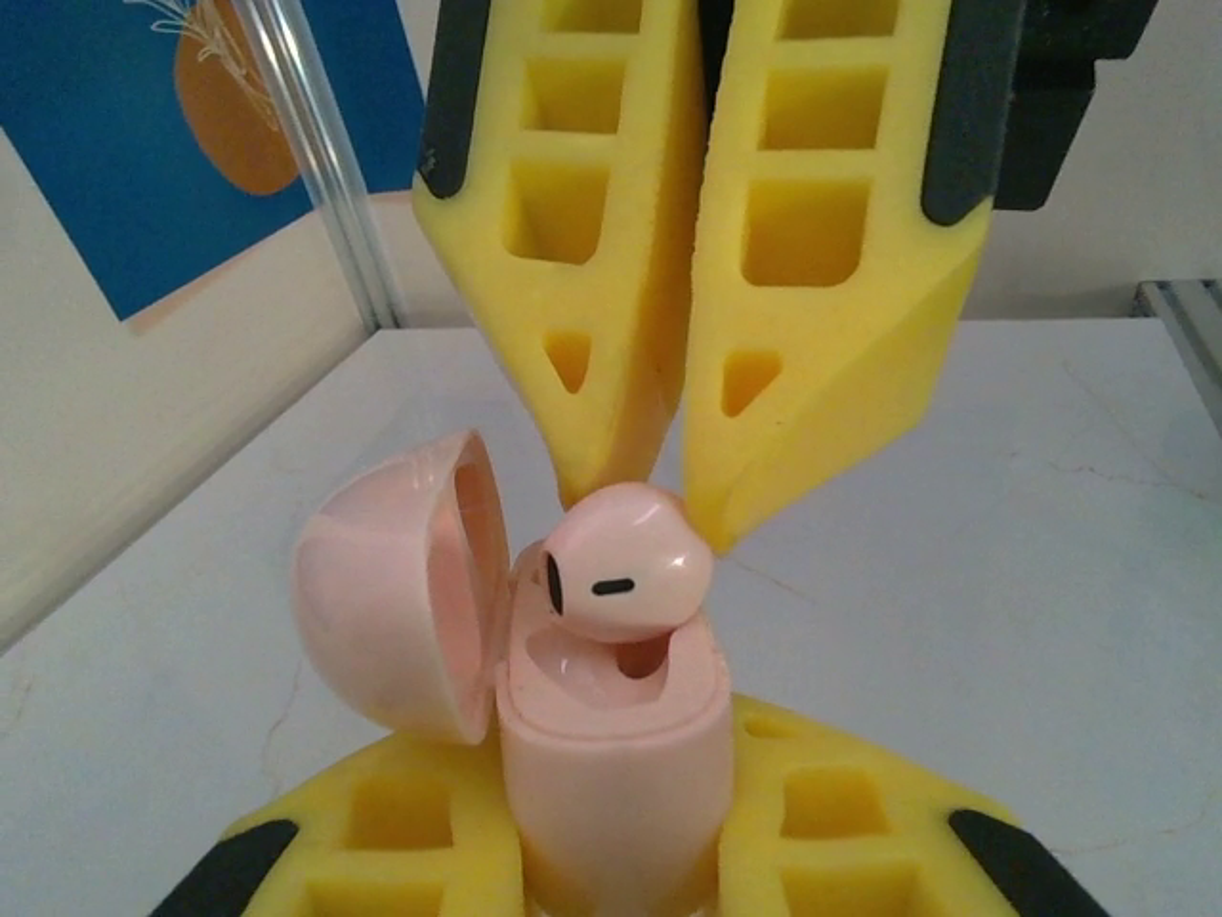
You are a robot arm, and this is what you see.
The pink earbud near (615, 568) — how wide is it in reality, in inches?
roughly 0.6 in
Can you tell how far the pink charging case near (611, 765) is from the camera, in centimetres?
roughly 5.5 cm
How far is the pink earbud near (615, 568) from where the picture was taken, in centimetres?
roughly 6.5 cm
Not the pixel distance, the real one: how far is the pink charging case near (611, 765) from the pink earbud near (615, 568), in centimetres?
roughly 1.6 cm
